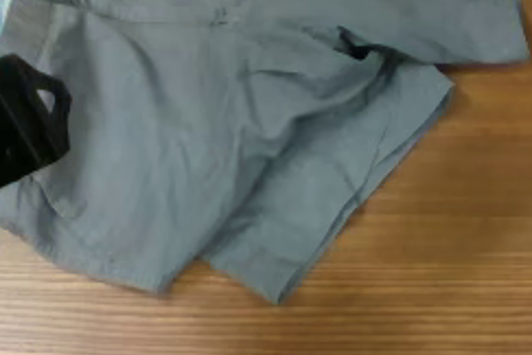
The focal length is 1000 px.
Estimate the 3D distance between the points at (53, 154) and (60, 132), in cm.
2.0
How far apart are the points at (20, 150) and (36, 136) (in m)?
0.012
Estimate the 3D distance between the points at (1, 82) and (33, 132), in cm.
3.8
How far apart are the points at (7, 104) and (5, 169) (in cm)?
4.0
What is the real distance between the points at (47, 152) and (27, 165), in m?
0.015
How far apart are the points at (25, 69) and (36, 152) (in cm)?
5.3
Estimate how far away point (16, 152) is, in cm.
57.0
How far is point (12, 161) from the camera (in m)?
0.572
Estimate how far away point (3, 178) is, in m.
0.577
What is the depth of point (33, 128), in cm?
58.6
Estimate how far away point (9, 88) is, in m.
0.568
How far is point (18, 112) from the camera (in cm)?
56.7
